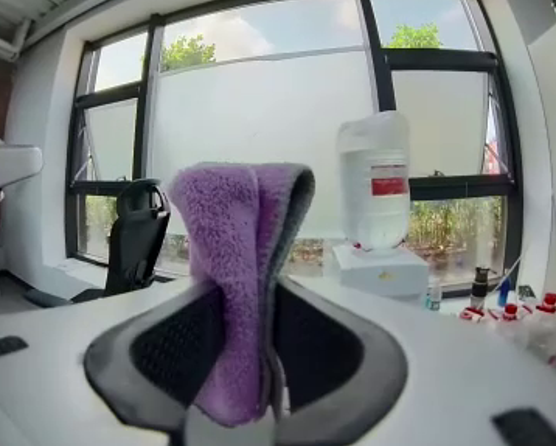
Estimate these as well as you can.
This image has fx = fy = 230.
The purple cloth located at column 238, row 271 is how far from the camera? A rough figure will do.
0.1 meters
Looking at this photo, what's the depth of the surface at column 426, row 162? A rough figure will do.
1.3 meters
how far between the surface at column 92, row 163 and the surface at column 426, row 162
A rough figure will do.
2.7 meters
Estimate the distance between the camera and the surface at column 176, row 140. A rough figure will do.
1.5 meters
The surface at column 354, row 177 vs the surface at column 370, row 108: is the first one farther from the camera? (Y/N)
N
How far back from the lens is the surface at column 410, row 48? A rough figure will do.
1.1 meters
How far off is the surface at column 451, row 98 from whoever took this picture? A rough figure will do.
1.2 meters
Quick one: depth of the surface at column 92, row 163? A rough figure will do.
1.8 meters
